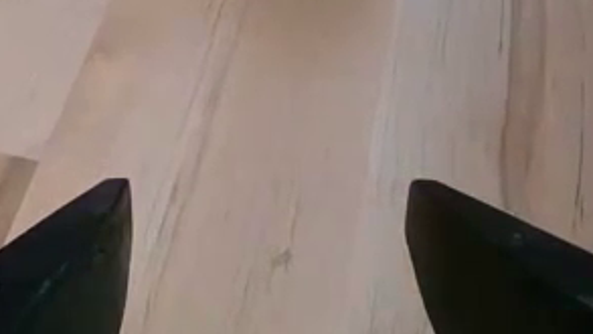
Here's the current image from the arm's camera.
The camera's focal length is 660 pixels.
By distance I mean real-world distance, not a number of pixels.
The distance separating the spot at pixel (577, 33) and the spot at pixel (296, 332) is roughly 11.9 cm.
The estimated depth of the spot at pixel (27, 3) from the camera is 20.5 cm.
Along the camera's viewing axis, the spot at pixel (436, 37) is 19.9 cm out.
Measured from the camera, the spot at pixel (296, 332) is 16.2 cm away.
